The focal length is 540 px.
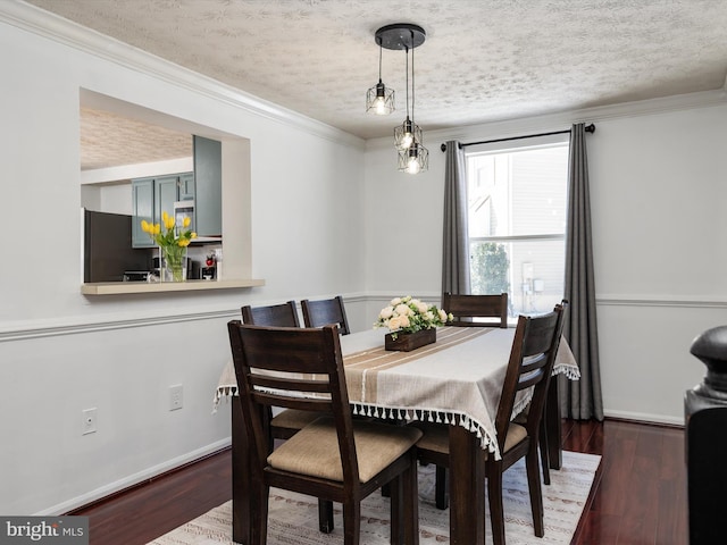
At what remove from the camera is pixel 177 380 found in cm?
320

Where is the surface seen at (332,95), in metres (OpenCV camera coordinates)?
(-0.21, -1.22, 3.73)

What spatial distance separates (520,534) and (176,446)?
1.98 m

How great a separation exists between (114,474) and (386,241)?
3026 mm

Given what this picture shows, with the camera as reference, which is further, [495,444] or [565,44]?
[565,44]

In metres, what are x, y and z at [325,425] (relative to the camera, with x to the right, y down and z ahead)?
(-0.15, 0.60, 2.14)

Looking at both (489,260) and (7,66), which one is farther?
(489,260)

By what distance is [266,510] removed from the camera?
1914mm

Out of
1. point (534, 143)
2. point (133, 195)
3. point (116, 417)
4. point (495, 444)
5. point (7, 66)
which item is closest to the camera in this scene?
point (495, 444)

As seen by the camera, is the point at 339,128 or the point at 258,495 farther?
the point at 339,128

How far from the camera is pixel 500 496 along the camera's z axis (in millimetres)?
2066

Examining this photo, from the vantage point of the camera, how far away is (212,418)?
11.4ft

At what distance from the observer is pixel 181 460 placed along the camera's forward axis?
10.5 ft

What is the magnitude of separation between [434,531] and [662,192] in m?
2.98

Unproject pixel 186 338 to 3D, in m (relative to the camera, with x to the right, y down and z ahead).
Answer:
(-1.06, 0.40, 3.26)

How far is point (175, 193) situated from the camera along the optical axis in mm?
5801

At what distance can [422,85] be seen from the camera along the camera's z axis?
11.6ft

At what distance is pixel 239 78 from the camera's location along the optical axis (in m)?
3.34

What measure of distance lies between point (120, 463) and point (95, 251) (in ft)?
10.2

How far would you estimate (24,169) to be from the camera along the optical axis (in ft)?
7.96

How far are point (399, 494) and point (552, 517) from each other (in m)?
0.89

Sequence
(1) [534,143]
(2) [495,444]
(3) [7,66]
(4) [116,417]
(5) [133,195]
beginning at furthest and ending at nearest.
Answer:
(5) [133,195] → (1) [534,143] → (4) [116,417] → (3) [7,66] → (2) [495,444]

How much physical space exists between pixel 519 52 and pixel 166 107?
2016 mm
